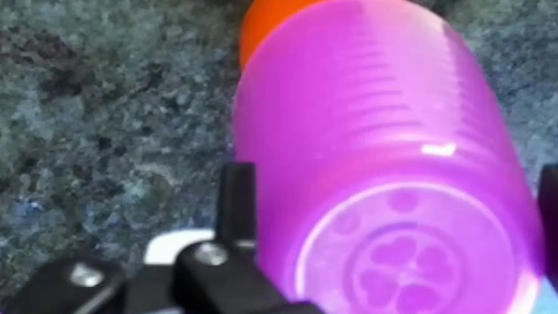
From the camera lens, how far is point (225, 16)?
0.323 metres

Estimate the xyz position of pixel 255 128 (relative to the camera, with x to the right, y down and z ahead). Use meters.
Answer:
(-0.006, -0.007, 0.186)

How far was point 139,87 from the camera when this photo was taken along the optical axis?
335 millimetres

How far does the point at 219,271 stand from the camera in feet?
0.391

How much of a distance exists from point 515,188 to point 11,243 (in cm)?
27.7

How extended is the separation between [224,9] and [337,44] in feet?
0.461

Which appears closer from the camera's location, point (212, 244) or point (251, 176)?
point (212, 244)

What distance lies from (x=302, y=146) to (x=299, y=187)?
12mm

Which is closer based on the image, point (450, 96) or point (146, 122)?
point (450, 96)

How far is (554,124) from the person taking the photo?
13.67 inches

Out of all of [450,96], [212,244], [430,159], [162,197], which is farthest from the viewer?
[162,197]

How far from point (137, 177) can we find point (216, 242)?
0.235 m

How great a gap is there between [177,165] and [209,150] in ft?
0.054

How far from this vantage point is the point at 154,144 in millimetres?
347

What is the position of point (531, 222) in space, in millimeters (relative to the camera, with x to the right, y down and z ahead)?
(49, 13, 155)

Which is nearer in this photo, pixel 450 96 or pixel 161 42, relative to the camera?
pixel 450 96

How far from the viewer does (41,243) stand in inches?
14.51

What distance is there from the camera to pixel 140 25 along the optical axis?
1.062 feet

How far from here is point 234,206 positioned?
14.2 centimetres

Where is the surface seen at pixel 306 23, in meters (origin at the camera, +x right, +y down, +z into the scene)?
(0.007, -0.035, 0.207)

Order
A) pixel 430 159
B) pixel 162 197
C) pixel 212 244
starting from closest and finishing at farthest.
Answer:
pixel 212 244
pixel 430 159
pixel 162 197

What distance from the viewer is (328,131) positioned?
0.531ft

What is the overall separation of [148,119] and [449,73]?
7.42 inches
